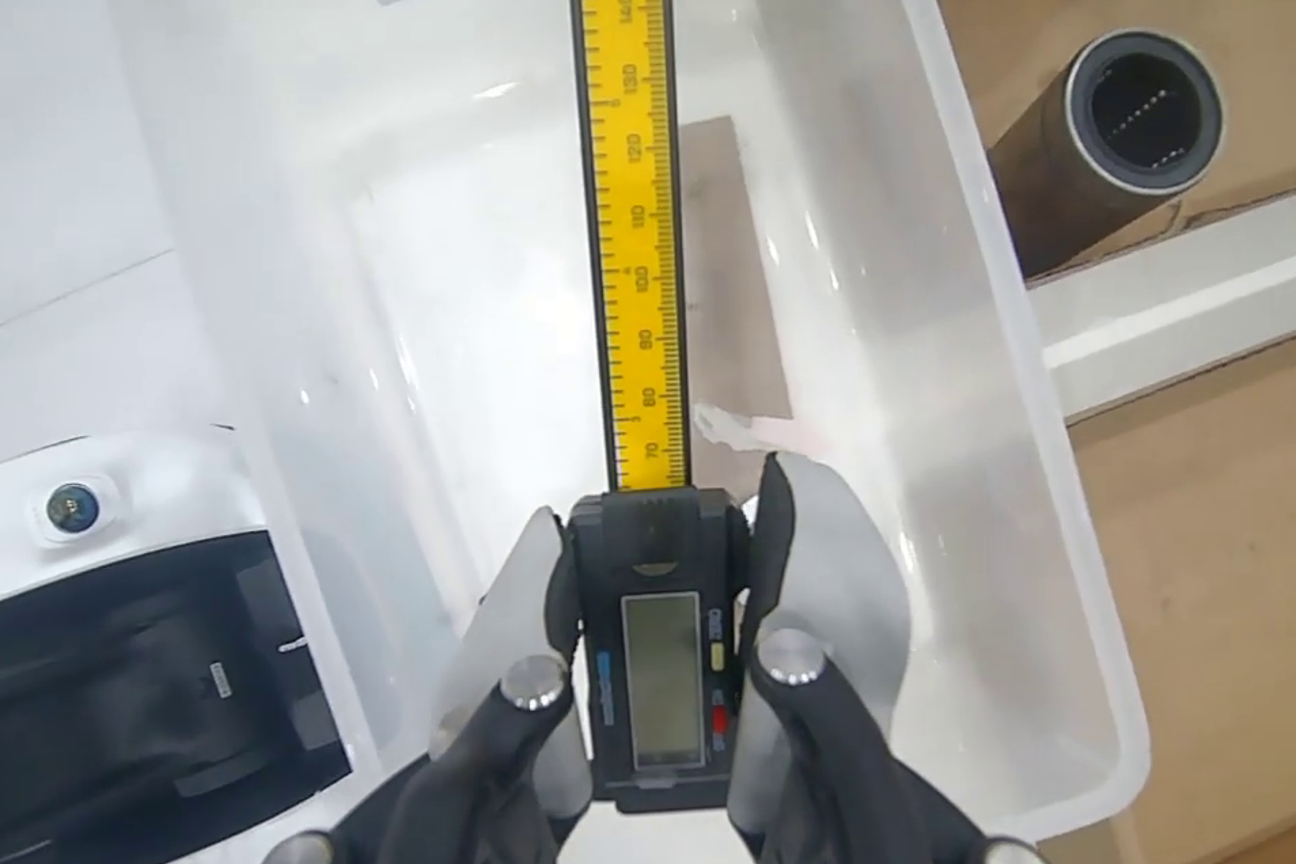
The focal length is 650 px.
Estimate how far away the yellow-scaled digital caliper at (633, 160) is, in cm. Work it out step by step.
Actual size ≈ 1.5 cm
Opposite edges: (585, 164), (677, 158)
Apparent size = √((677 - 585)² + (164 - 158)²) = 92 px
Depth = focal length · actual size / apparent size = 650 · 1.5 / 92 = 10.6 cm
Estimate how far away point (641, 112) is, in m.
0.10
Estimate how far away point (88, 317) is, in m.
0.93
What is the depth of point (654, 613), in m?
0.12
